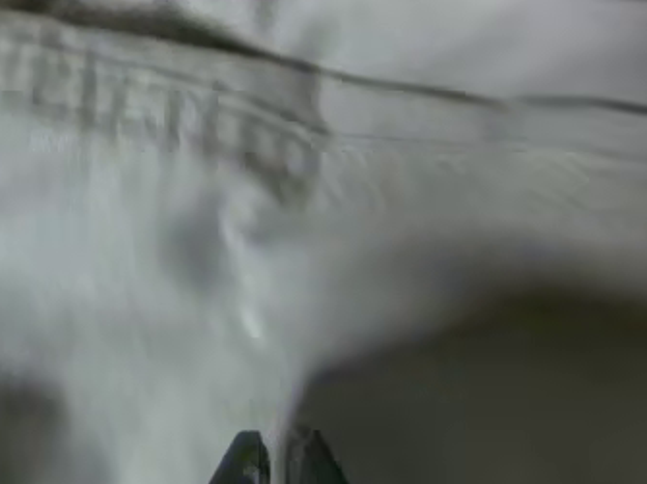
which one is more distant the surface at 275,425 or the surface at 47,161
the surface at 47,161
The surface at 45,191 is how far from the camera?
15.4 centimetres
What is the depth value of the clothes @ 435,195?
12.9 centimetres
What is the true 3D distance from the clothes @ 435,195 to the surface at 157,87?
7.0 centimetres
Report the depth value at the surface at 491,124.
13.2 centimetres
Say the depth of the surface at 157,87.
14.7 centimetres
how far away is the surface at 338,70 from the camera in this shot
14.1 centimetres
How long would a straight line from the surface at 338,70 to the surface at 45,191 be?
7.9 centimetres
